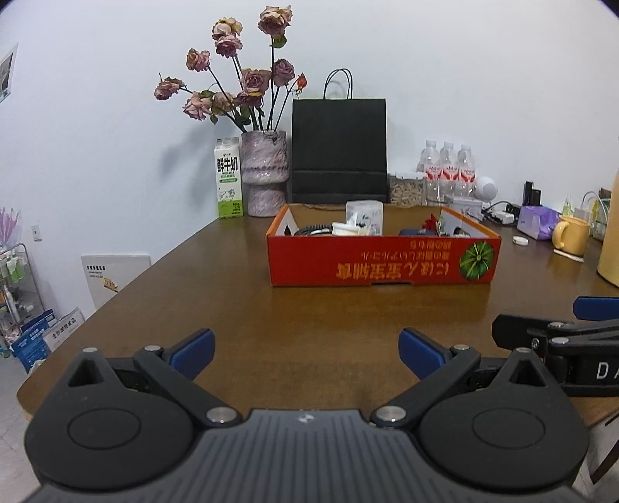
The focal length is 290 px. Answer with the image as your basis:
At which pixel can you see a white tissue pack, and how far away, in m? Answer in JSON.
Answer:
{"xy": [365, 217], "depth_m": 0.495}

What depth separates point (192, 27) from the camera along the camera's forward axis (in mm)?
702

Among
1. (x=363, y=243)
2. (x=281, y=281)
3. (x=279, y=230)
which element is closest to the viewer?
(x=363, y=243)

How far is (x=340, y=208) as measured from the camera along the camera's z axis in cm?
57.6

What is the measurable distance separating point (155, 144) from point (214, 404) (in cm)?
104.8

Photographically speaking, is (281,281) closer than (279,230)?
Yes

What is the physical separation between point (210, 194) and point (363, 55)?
0.676 m

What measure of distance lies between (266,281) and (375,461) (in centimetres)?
37.6

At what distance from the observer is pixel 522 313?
0.291m

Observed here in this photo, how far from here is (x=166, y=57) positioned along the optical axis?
2.444 ft

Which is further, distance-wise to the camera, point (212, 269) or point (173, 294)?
point (212, 269)

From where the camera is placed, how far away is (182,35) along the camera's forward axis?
712 millimetres

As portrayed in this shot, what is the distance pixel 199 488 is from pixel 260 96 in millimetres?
737

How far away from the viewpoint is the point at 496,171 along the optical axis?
2.649 feet

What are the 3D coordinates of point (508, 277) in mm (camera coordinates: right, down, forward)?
(332, 30, 391)

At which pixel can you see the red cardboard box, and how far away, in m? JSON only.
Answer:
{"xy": [381, 263], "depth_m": 0.367}

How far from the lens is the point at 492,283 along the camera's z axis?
1.234 feet

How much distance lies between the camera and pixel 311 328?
0.302 meters

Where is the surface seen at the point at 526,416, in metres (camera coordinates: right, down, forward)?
(0.052, 0.037, 0.046)
